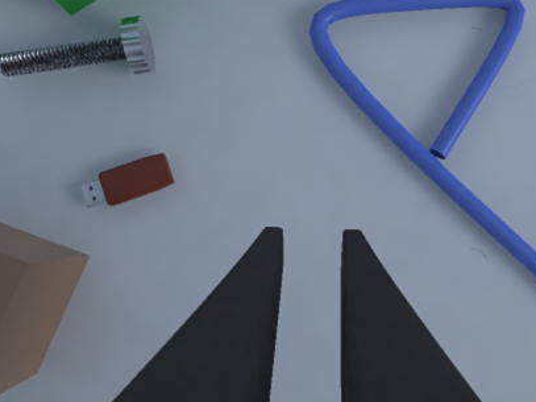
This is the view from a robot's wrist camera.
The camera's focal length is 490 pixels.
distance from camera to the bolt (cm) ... 16
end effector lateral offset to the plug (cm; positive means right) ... -6
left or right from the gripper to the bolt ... left
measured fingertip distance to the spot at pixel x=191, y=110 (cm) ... 9
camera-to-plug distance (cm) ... 17
